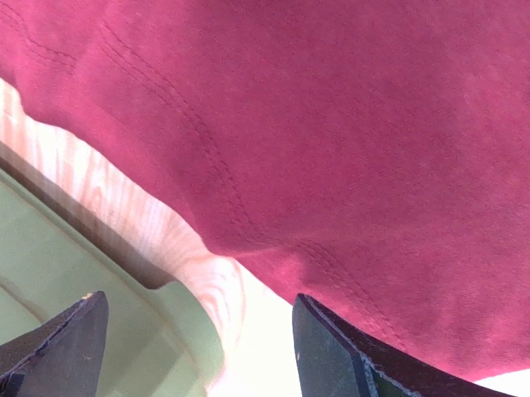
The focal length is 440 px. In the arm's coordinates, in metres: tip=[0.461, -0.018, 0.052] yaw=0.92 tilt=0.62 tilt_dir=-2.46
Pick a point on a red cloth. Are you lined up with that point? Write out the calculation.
Red cloth: at (383, 142)
Going straight down, the gripper lands at: (245, 258)
Offset right in the image ≈ 0.035 m
Offset up in the image ≈ 0.058 m
Image right, in the arm's axes = (cos(yaw), sin(yaw)) = (cos(0.92), sin(0.92)) = (0.606, 0.796)
Image up, in the arm's axes = (-sin(yaw), cos(yaw)) = (-0.796, 0.606)
Move = offset right × image right + offset up × image up = 0.035 × (0.606, 0.796) + 0.058 × (-0.796, 0.606) = (-0.025, 0.063) m
Goal = tip + move = (0.461, -0.018) + (-0.025, 0.063) = (0.436, 0.045) m
Distance to move = √((-0.025)² + 0.063²) = 0.068 m
Lined up (within 0.02 m)? 0.068 ≥ 0.02, so no
